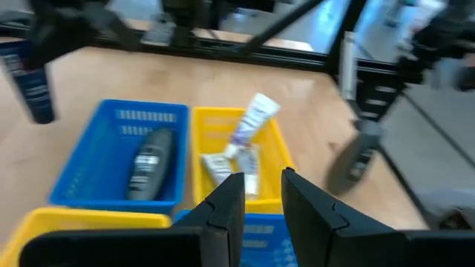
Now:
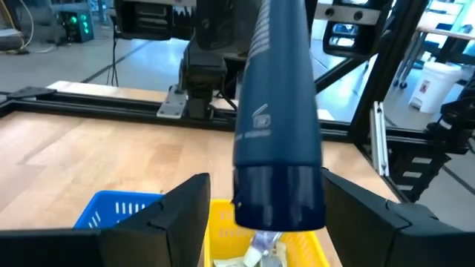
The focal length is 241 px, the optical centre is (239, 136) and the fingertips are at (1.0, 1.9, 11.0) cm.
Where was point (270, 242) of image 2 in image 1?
[244, 138]
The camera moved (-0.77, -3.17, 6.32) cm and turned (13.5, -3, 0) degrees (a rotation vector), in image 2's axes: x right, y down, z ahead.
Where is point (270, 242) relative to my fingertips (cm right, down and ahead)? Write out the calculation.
Same point in image 1: (244, 138)
Lens distortion: small
Without the rotation = (244, 138) rotated by (-13.5, 3, 0) degrees = (257, 196)
Disparity in y = 196 - 242 = -46 px
Pixels from centre = 196 - 136 = 60 px
Depth = (focal length * move down - pixels from centre * move ahead) / disparity = (241 * (-3.17) - 60 * 6.32) / (-46) = (-763.97 - 379.2) / (-46) = -1143.17 / (-46) = 24.9 cm
Right of the camera = (x - centre x) * depth / focal length = (270 - 239) * 24.9 / 241 = 3.2 cm
Down from the camera = (y - centre y) * depth / focal length = (242 - 136) * 24.9 / 241 = 11.0 cm
Offset = (right, down, depth) - fingertips = (3.2, 11.0, 24.9) - (1.0, 1.9, 11.0) = (2.2, 9.1, 13.9) cm
Between the fingers? no
